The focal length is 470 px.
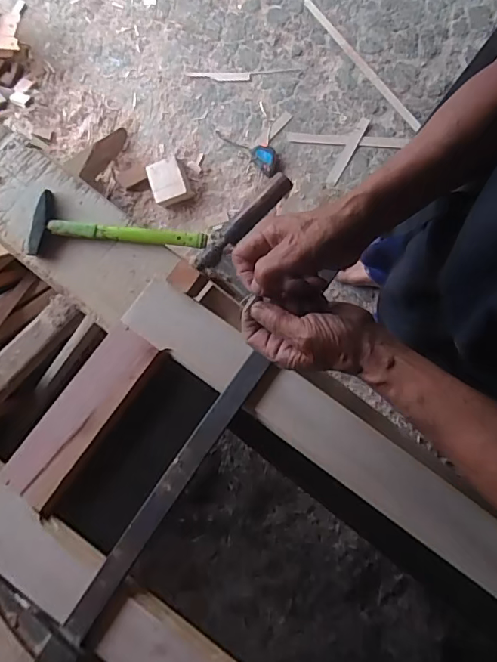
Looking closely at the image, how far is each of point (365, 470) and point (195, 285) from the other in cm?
29.8

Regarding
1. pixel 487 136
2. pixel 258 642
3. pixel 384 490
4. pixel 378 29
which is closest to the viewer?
pixel 487 136

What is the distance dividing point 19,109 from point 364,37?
1046 millimetres

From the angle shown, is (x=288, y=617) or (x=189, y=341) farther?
(x=288, y=617)

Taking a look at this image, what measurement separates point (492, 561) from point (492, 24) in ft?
4.769

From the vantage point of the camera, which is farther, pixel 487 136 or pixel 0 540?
pixel 0 540

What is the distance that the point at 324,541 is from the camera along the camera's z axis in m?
1.175

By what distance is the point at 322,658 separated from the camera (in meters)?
1.104

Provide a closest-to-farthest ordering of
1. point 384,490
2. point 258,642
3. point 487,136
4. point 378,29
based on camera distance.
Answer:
point 487,136 < point 384,490 < point 258,642 < point 378,29

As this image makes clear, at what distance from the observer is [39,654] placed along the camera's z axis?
0.605 meters

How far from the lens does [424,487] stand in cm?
59.7

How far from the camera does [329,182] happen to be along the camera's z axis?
1317 millimetres

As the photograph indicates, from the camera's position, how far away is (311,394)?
23.84 inches

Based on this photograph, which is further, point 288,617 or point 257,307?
point 288,617

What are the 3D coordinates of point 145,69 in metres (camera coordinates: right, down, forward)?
(-0.317, -0.798, 1.344)

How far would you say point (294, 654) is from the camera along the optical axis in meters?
1.102

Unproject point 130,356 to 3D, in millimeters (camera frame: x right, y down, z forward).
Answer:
(-134, 20, 599)

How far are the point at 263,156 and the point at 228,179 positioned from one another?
127mm

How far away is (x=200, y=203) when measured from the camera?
4.454 feet

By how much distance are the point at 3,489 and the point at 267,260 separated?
41.0 cm

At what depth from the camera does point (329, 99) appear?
130.0 centimetres

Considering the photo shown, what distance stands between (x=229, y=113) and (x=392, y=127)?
0.497 meters

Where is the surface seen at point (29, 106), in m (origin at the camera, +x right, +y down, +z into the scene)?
(-0.632, -0.661, 1.346)
